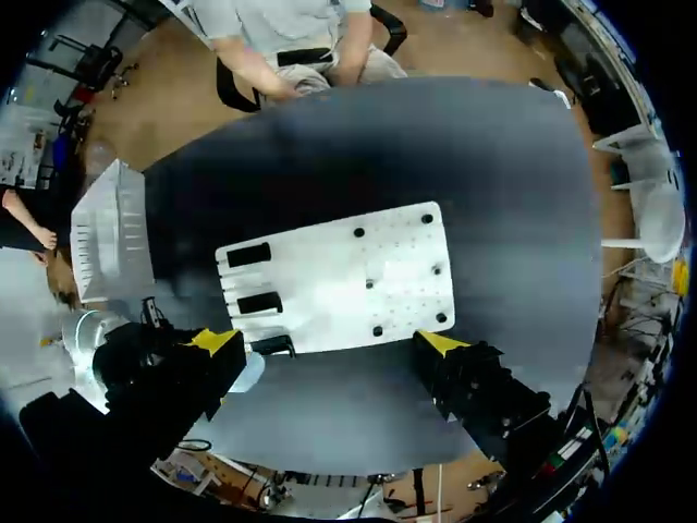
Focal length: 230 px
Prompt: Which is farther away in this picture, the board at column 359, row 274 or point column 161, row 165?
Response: Point column 161, row 165

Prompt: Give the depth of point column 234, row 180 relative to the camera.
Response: About 28.7 cm

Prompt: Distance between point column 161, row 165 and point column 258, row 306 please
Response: About 32.1 cm

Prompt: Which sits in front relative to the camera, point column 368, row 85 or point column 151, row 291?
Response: Point column 368, row 85

